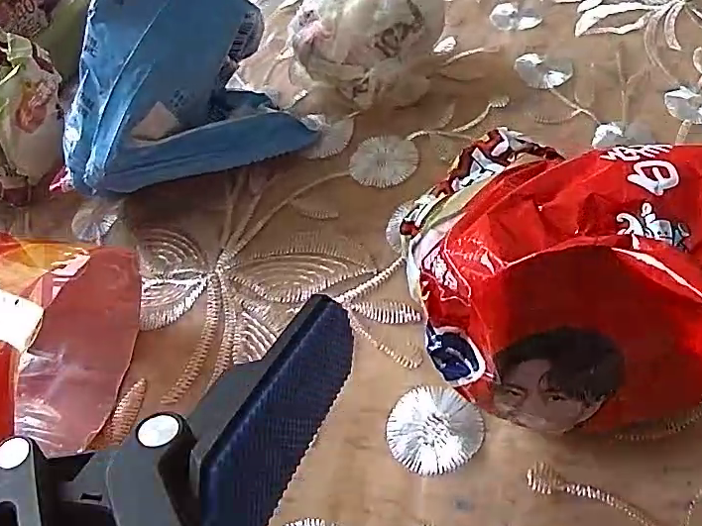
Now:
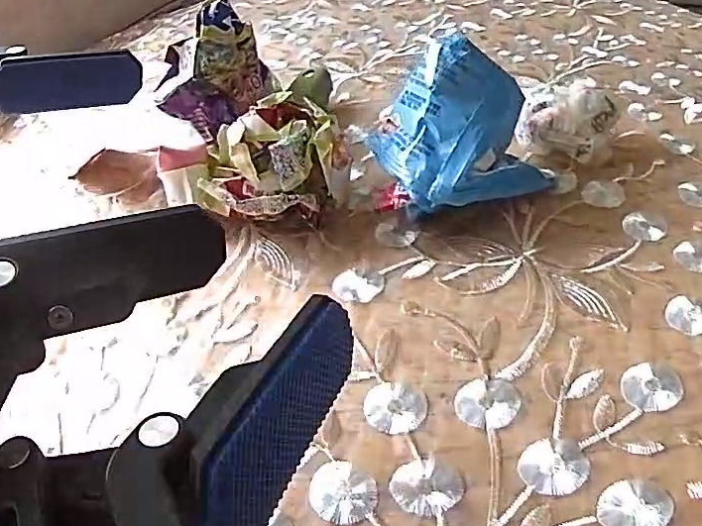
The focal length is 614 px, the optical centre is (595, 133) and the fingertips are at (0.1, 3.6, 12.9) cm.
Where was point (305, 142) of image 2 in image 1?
out of view
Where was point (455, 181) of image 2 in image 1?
[108, 157]
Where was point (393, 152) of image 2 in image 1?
[74, 103]
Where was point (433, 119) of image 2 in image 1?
[91, 60]
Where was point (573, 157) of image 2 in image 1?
[349, 96]
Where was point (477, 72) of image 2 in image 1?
out of view
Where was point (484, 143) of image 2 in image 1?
[145, 96]
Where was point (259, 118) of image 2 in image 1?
out of view
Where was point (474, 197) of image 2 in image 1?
[155, 177]
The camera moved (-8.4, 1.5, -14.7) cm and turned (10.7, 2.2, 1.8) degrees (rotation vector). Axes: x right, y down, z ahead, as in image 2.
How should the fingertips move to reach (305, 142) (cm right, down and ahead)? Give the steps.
Same point in image 1: out of view, so can't triangulate
Estimated depth ≈ 28.0 cm
Right of the camera ≈ -14.4 cm
Down from the camera ≈ 0.4 cm
From the fingertips = (right, down, depth) - fingertips = (-14.4, 0.4, 28.0) - (0.1, 3.6, 12.9) = (-14.5, -3.2, 15.1) cm
Would closing now pinch that exact spot? no
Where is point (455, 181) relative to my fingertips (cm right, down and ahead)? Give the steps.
Same point in image 1: (108, 157)
Lens distortion: too large to triangulate
Estimated depth ≈ 27.6 cm
Right of the camera = (x - centre x) * depth / focal length = (455 - 595) * 27.6 / 614 = -6.3 cm
Down from the camera = (y - centre y) * depth / focal length = (181 - 133) * 27.6 / 614 = 2.2 cm
From the fingertips = (right, down, depth) - fingertips = (-6.3, 2.2, 27.6) - (0.1, 3.6, 12.9) = (-6.4, -1.4, 14.7) cm
Would closing now pinch that exact spot? no
